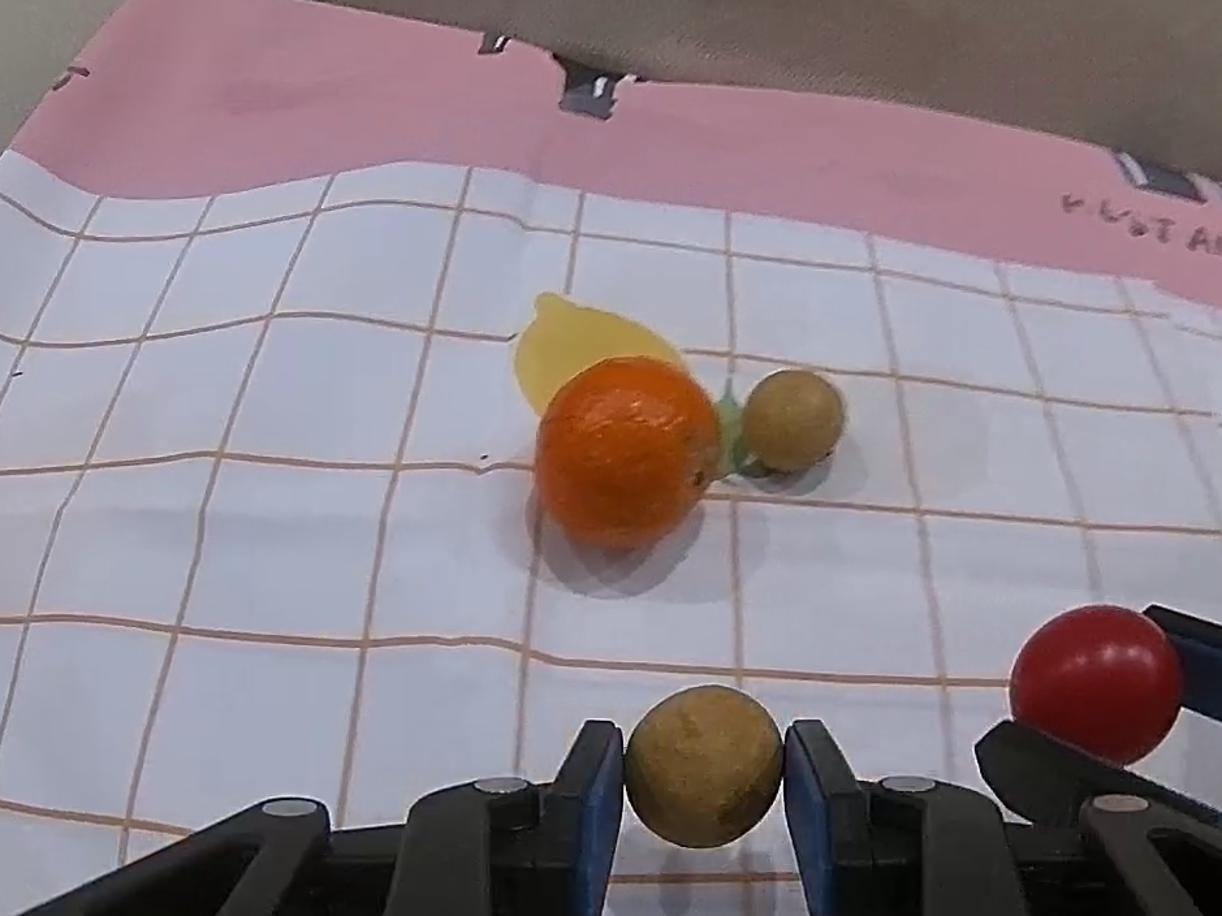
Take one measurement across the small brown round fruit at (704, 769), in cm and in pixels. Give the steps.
Real span: about 2.5 cm
Edges: (704, 686), (704, 848)
Apparent span = 848 - 686 = 162 px
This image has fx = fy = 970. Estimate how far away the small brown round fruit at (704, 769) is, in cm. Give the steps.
Distance = focal length * real span / apparent span = 970 * 2.5 / 162 = 15.0 cm
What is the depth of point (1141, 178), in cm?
39.8
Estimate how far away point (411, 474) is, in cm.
23.2
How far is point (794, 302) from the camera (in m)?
0.29
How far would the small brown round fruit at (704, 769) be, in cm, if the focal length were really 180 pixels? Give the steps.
Distance = focal length * real span / apparent span = 180 * 2.5 / 162 = 2.8 cm
